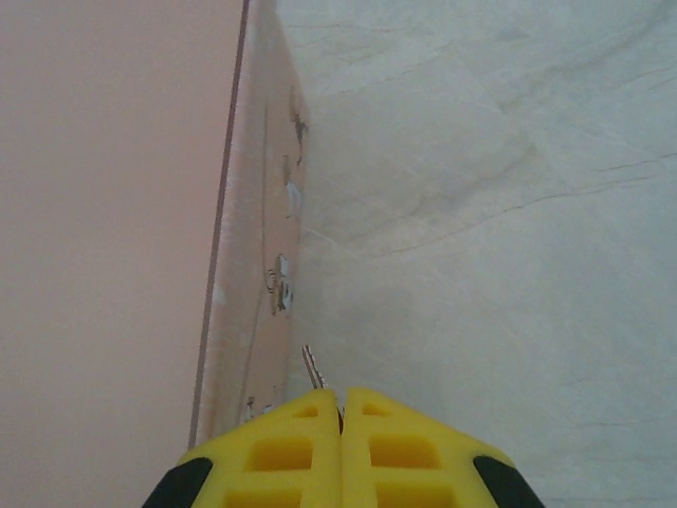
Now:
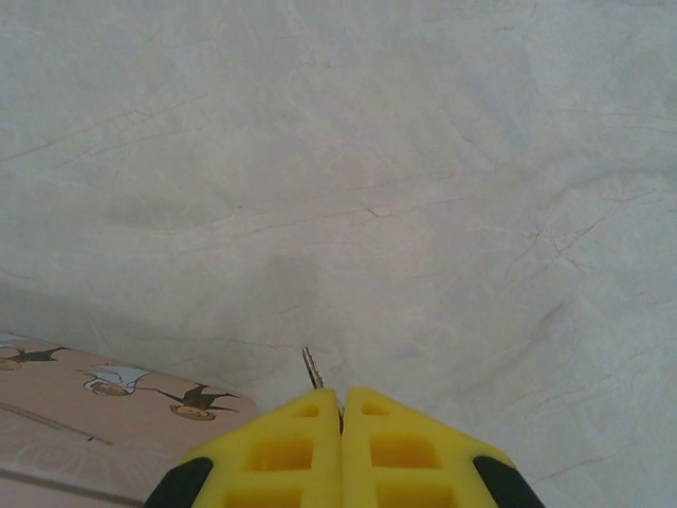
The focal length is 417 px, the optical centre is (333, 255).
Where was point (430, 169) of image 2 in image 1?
out of view
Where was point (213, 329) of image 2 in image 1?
[334, 17]
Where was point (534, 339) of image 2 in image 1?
[654, 20]
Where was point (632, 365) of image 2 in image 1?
out of view
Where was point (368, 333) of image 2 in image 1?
[473, 18]
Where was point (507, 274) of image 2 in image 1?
out of view
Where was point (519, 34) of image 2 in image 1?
out of view
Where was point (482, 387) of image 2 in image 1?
[593, 66]
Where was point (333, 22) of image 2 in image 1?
out of view
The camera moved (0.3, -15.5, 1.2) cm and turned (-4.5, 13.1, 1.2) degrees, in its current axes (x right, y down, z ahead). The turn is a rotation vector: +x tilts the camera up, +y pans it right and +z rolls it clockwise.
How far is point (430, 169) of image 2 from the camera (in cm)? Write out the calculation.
In image 1: out of view, so can't triangulate
Depth ≈ 18.1 cm
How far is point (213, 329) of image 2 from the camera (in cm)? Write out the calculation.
In image 1: (334, 17)
Lens distortion: small
Corrected for the turn = (334, 17) rotated by (4.5, -13.1, -1.2) degrees = (229, -35)
Parallax in y = -35 − 329 = -364 px
Pixels from centre = -35 − 255 = -290 px
Depth = (focal length × move down − pixels from centre × move ahead) / parallax = (417 × (-15.5) − (-290) × 1.2) / (-364) = (-6463.5 − (-348)) / (-364) = -6115.5 / (-364) = 16.8 cm
